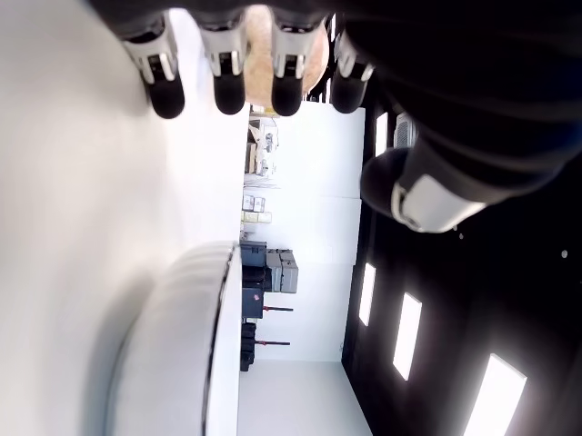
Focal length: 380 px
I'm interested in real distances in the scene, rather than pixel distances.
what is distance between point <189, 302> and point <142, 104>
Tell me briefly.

The distance of point <189, 302> from point <142, 104> is about 0.074 m.

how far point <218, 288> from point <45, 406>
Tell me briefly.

The distance of point <218, 288> from point <45, 406> is about 0.060 m.

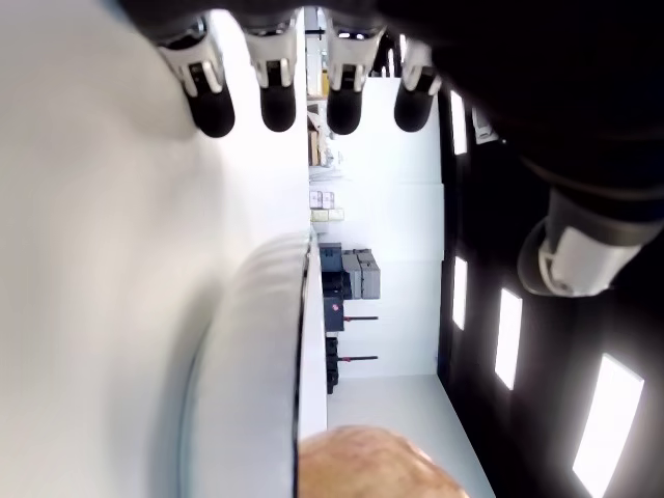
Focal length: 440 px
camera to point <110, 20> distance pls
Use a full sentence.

The distance between the camera and point <110, 20> comes out to 0.070 m.

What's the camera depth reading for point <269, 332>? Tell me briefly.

The distance from the camera to point <269, 332> is 0.099 m.

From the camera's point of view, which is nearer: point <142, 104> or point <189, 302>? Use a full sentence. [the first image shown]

Of point <189, 302> and point <142, 104>, the one nearer the lens is point <189, 302>.

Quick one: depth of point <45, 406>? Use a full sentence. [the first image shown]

The distance between the camera and point <45, 406> comes out to 0.063 m.

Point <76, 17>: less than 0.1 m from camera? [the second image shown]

Yes

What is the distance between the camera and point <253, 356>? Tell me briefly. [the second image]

From the lens, point <253, 356> is about 0.094 m away.

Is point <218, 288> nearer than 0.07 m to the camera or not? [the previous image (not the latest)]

No

